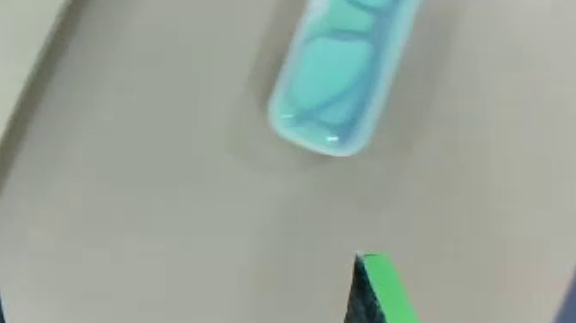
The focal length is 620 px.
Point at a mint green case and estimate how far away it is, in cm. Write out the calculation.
Position in the image: (353, 45)
Opposite edges: (306, 4), (404, 42)
Size in pixels = √((404 − 306)² + (42 − 4)²) = 105 px
True size ≈ 6.2 cm
Depth = focal length × true size ÷ size in pixels = 620 × 6.2 ÷ 105 = 36.6 cm
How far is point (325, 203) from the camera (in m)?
0.36
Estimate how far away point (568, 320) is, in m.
1.22
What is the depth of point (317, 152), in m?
0.36
